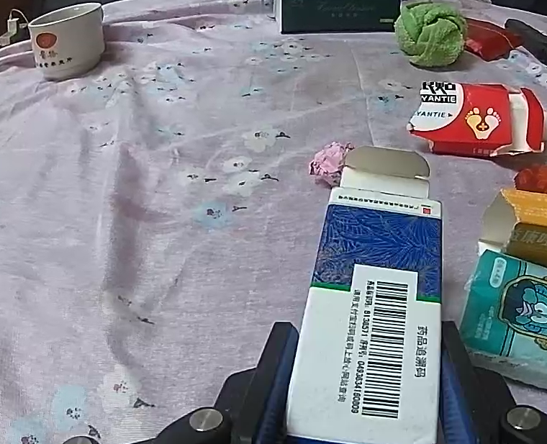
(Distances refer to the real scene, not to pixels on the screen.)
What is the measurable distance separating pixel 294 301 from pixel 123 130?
0.20 m

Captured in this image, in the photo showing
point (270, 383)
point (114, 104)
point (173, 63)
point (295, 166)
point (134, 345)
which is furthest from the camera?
point (173, 63)

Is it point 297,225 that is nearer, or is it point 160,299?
point 160,299

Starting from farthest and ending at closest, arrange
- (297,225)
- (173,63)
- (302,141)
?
(173,63) → (302,141) → (297,225)

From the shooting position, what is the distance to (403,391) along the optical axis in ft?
0.30

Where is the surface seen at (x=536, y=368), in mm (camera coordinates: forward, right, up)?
(131, 91, -54)

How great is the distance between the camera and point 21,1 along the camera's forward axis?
1.44 metres

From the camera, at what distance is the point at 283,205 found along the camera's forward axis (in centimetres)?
23.6

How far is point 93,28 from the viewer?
410 millimetres

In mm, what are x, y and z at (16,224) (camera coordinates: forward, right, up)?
(232, -155, -2)

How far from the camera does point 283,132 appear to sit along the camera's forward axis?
0.30 m

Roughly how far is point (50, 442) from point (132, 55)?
1.331ft

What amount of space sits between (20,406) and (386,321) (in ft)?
0.48

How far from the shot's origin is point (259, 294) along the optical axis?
0.19 meters

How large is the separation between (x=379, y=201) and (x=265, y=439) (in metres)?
0.08

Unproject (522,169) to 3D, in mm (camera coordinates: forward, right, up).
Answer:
(255, 162, 35)

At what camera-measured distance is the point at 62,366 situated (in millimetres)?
161

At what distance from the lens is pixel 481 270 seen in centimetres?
16.5

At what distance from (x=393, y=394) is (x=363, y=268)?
0.04 m

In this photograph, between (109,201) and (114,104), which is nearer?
(109,201)

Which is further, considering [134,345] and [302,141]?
[302,141]

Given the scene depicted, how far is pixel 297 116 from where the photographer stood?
1.034ft

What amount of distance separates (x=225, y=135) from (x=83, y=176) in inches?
3.91
